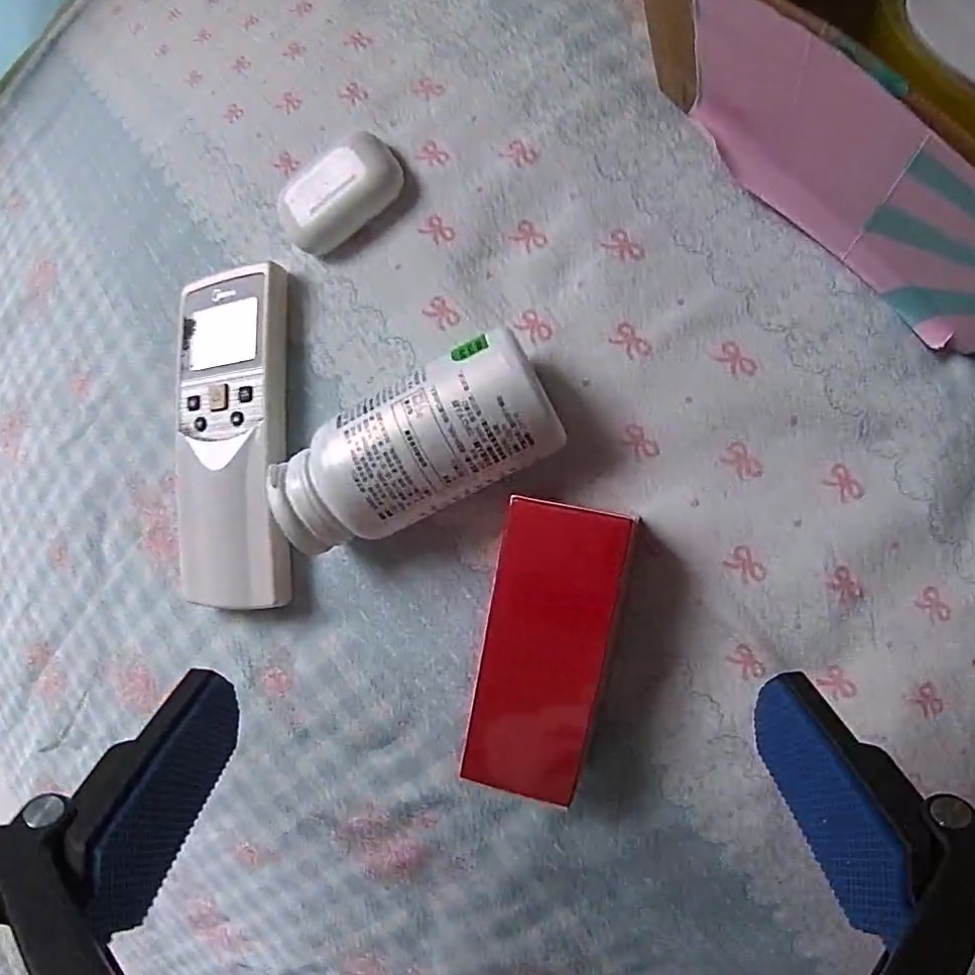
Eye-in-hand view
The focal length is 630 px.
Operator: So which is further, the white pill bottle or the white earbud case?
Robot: the white earbud case
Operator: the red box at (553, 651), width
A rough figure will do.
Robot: 4 centimetres
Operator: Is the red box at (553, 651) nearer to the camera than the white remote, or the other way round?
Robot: the red box
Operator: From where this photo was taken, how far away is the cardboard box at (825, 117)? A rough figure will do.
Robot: 14 centimetres
